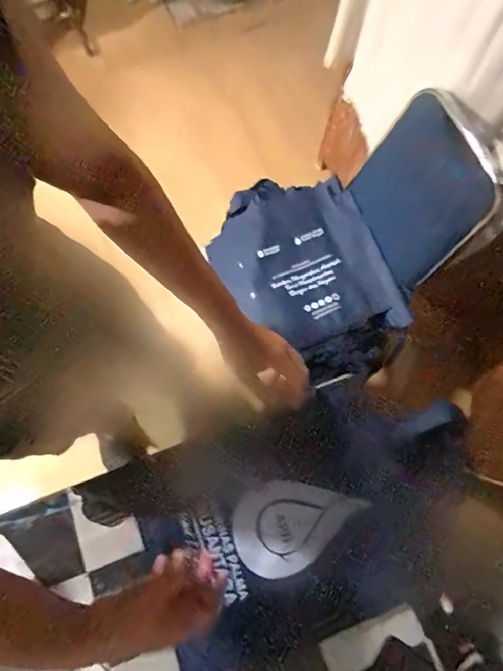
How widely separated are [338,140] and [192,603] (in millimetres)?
1549

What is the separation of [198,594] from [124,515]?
0.157m

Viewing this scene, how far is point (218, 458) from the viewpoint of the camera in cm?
62.6

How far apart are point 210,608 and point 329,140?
159.8 centimetres

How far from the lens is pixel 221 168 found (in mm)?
2180

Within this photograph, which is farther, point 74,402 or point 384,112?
point 384,112

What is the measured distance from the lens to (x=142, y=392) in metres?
0.648

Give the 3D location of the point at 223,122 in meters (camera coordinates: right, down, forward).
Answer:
(-0.151, -1.151, 2.153)

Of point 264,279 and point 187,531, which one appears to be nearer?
point 187,531

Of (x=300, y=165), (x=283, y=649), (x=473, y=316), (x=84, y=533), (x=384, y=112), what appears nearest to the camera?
(x=283, y=649)

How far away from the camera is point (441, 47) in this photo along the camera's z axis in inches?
44.60

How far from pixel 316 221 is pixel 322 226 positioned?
0.077 ft

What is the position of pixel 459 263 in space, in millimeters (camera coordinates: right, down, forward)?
(548, -191, 1051)

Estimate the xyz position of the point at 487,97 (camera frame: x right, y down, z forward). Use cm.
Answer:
(68.8, -69.6, 116.5)

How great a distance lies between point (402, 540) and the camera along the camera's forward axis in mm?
577

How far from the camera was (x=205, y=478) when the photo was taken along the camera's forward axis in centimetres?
61.6

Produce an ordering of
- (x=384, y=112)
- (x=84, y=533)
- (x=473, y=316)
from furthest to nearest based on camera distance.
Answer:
(x=384, y=112)
(x=473, y=316)
(x=84, y=533)

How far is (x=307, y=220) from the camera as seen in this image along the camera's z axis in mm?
1045

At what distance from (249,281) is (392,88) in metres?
0.896

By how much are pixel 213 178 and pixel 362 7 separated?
1209mm

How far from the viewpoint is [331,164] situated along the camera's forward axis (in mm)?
1648

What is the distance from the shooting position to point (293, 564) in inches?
22.58
